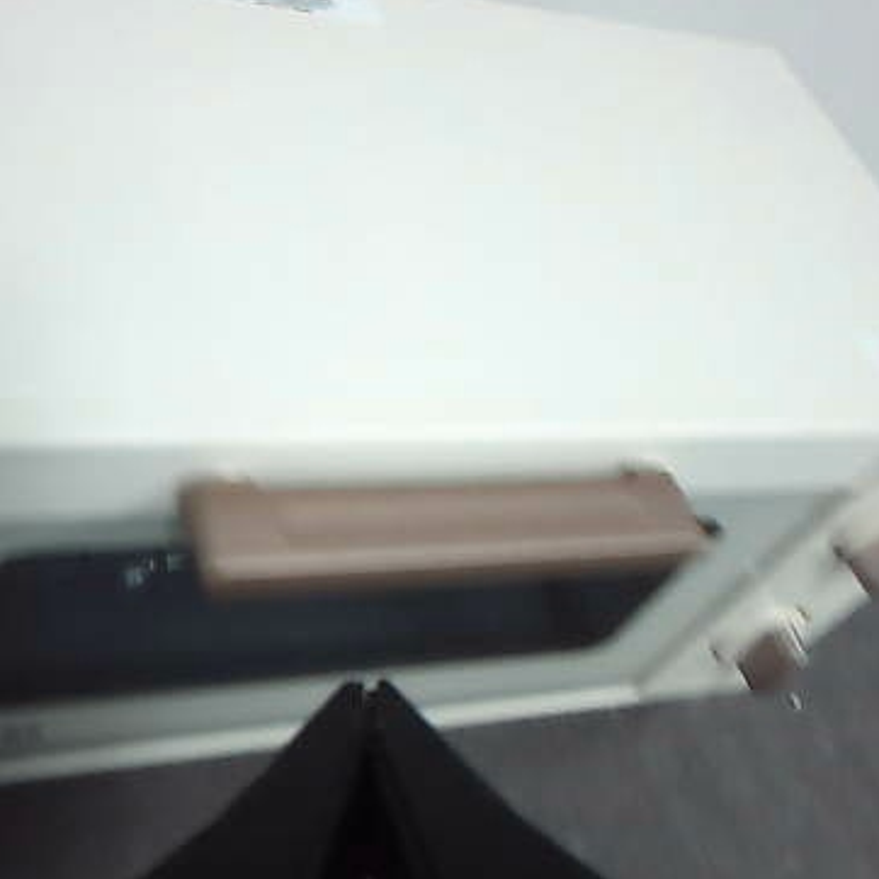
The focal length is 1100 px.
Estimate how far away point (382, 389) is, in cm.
25.9
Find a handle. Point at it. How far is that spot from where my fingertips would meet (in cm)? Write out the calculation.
Where the fingertips would meet: pixel (374, 762), depth ≈ 12.3 cm
Handle: pixel (268, 542), depth ≈ 24.1 cm
Forward = object depth − fingertip depth = 24.1 − 12.3 = 11.8 cm
Right of the fingertips ≈ -2.2 cm
Down from the fingertips ≈ -2.0 cm
Total distance = √(forward² + right² + down²) = √(11.8² + (-2.2)² + (-2.0)²) = 12.2 cm
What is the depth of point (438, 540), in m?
0.256
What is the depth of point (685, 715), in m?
0.495
